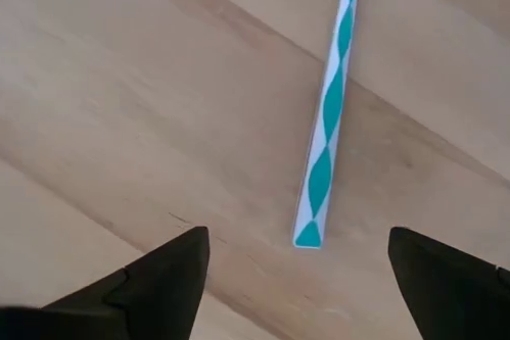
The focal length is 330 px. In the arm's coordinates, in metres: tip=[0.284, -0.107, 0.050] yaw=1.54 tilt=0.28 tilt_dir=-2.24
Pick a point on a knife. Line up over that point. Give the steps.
Knife: at (327, 133)
Where the gripper would land: (316, 209)
Error right in the image ≈ 0.004 m
Error up in the image ≈ 0.035 m
Image right, in the arm's axes = (cos(yaw), sin(yaw)) = (cos(1.54), sin(1.54)) = (0.031, 1.000)
Image up, in the arm's axes = (-sin(yaw), cos(yaw)) = (-1.000, 0.031)
Move = error right × image right + error up × image up = 0.004 × (0.031, 1.000) + 0.035 × (-1.000, 0.031) = (-0.035, 0.005) m
New position = tip + move = (0.284, -0.107) + (-0.035, 0.005) = (0.249, -0.102) m
Length of the move = √((-0.035)² + 0.005²) = 0.035 m
Lined up before moving (within 0.02 m)? 0.035 ≥ 0.02, so no
